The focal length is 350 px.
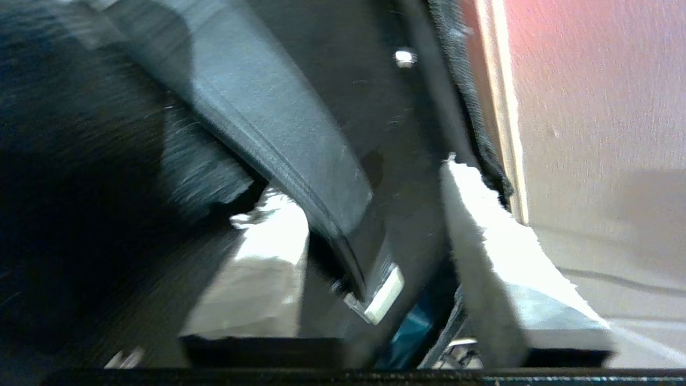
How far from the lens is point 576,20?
0.307 m

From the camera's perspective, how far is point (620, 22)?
11.26 inches

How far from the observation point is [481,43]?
1.231 ft

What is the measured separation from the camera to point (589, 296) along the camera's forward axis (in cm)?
56.0

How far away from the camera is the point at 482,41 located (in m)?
0.374

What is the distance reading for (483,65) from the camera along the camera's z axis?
1.268 ft
